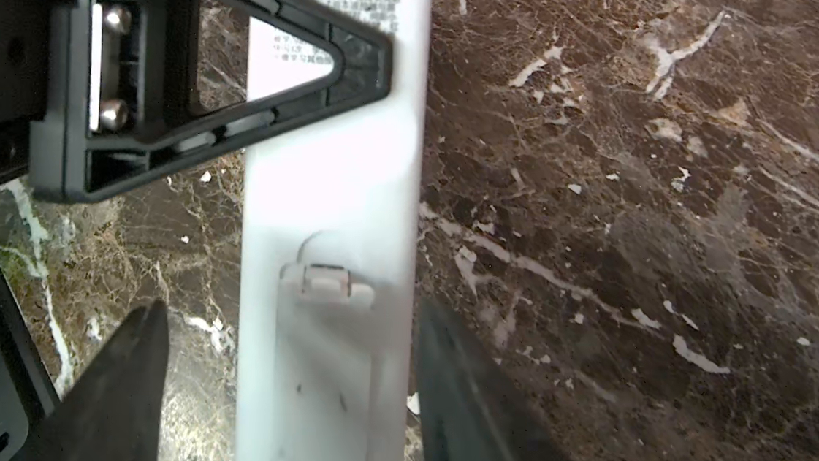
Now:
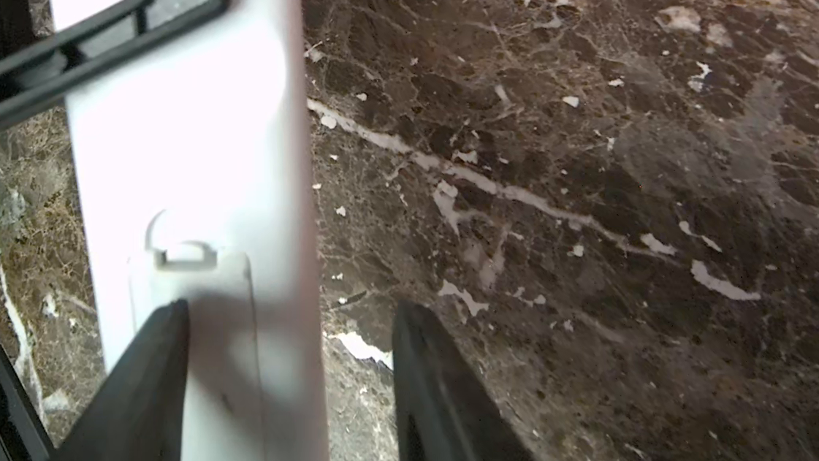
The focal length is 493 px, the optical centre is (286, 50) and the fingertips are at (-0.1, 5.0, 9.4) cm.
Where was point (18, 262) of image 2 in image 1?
[65, 285]
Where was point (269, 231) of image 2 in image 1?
[390, 262]
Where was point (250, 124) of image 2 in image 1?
[384, 180]
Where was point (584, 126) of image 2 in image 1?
[585, 211]
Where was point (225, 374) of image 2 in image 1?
[343, 379]
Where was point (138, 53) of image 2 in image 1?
[323, 117]
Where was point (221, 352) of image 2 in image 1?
[342, 360]
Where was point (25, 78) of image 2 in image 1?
[244, 126]
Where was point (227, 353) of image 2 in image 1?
[346, 362]
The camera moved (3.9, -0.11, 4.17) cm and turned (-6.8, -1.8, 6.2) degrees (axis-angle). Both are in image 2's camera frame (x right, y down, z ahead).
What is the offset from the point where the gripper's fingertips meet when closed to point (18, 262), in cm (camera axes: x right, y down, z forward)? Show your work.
Same point in image 1: (65, 285)
Lens distortion: small
With the camera's turn undone = (65, 285) rotated by (6.8, 1.8, -6.2) degrees = (115, 234)
Shift in x = 115 - 18 = 97 px
Pixels from centre = 115 - 286 = -171 px
Depth = (focal length * move right - pixels from centre * move ahead) / shift = (493 * 3.9 - (-171) * 4.17) / 97 = (1922.7 - (-713.07)) / 97 = 2635.77 / 97 = 27.2 cm
Right of the camera ≈ -14.9 cm
Down from the camera ≈ 10.9 cm
Offset = (right, down, depth) - fingertips = (-14.9, 10.9, 27.2) - (-0.1, 5.0, 9.4) = (-14.8, 5.9, 17.8) cm
Between the fingers? no
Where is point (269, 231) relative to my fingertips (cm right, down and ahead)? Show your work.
Same point in image 1: (390, 262)
Lens distortion: small
With the camera's turn undone = (390, 262) rotated by (6.8, 1.8, -6.2) degrees = (420, 185)
Shift in x = 420 - 269 = 151 px
Pixels from centre = 420 - 286 = 134 px
Depth = (focal length * move right - pixels from centre * move ahead) / shift = (493 * 3.9 - 134 * 4.17) / 151 = (1922.7 - 558.78) / 151 = 1363.92 / 151 = 9.0 cm
Right of the camera ≈ -0.3 cm
Down from the camera ≈ 3.1 cm
Offset = (right, down, depth) - fingertips = (-0.3, 3.1, 9.0) - (-0.1, 5.0, 9.4) = (-0.2, -1.9, -0.4) cm
Between the fingers? no
